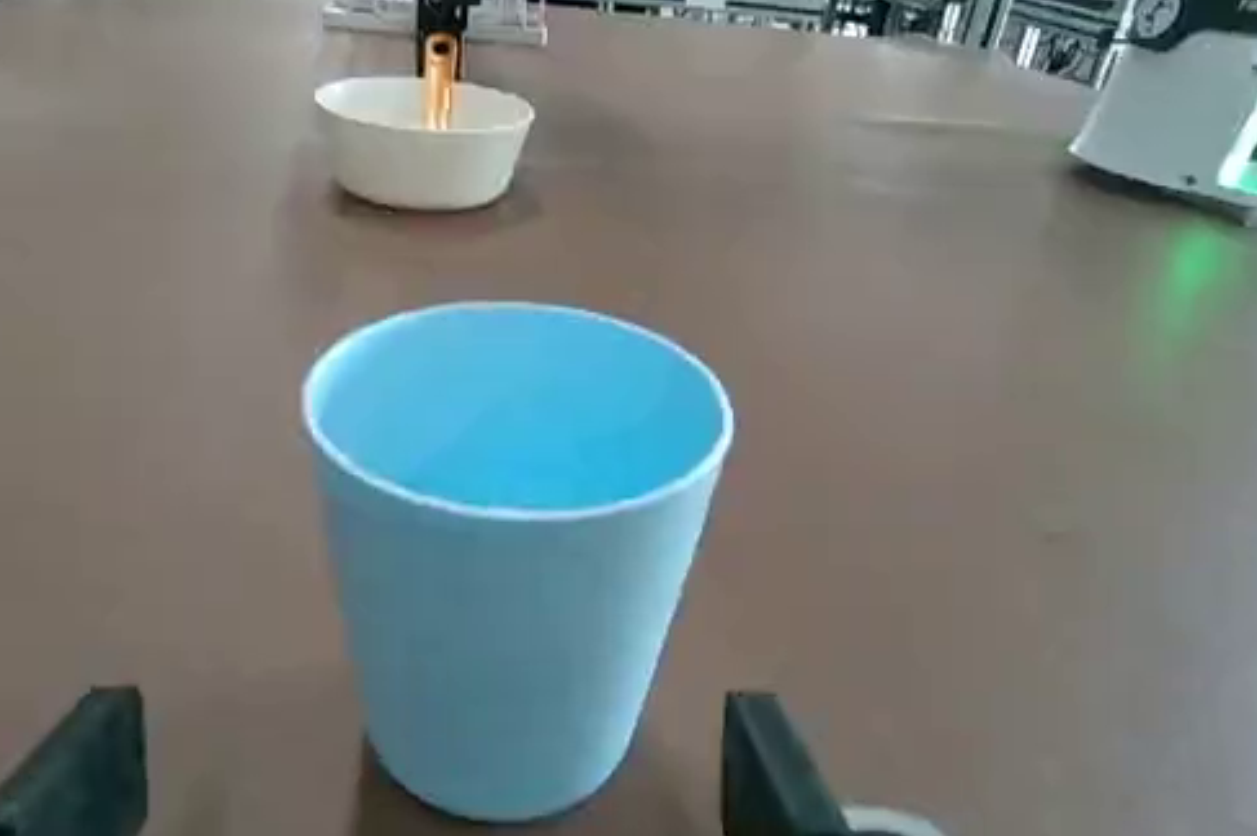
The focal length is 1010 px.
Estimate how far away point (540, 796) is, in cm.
19.1
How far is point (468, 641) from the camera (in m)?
0.166
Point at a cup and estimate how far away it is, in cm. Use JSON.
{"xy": [520, 589], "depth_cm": 15.6}
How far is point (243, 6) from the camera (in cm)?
105.5
